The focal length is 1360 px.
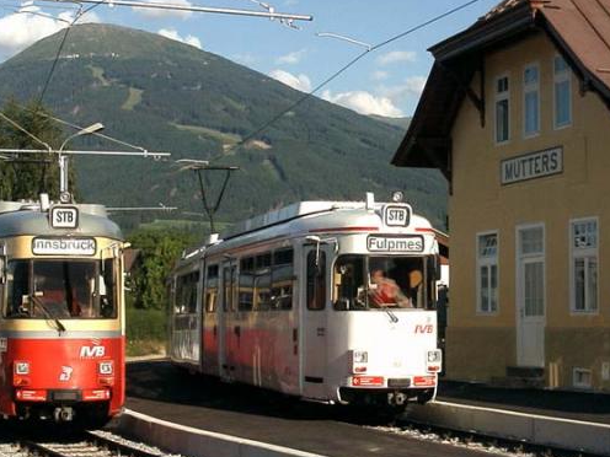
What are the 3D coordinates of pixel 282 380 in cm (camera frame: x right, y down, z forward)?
(-37, 244, 2179)

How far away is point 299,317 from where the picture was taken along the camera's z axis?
20.8 metres

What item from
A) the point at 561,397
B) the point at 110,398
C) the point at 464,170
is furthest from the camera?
the point at 464,170

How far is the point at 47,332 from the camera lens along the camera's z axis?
1848 centimetres

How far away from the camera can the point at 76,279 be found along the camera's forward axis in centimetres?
1896

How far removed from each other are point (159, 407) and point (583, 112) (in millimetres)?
9718

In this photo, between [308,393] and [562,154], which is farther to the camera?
[562,154]

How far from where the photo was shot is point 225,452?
675 inches

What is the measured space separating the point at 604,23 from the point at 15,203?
11369 millimetres

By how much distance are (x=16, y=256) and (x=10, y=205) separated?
370 centimetres

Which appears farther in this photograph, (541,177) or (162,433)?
(541,177)

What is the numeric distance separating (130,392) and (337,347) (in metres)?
11.7

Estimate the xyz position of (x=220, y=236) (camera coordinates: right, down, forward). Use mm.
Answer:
(-1773, 169, 28675)

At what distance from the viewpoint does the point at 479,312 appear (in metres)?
29.6

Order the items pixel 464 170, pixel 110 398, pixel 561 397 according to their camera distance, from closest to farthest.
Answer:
pixel 110 398
pixel 561 397
pixel 464 170

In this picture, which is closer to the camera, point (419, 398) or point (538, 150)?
point (419, 398)

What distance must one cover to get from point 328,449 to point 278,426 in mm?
2953

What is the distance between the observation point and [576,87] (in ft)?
84.3

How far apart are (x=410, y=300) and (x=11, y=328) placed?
5824 millimetres

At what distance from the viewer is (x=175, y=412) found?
2412 cm

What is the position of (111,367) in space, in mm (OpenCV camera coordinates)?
(-2688, 1940, 18950)

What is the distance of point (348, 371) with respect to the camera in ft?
64.7

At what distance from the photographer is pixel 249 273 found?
79.1ft
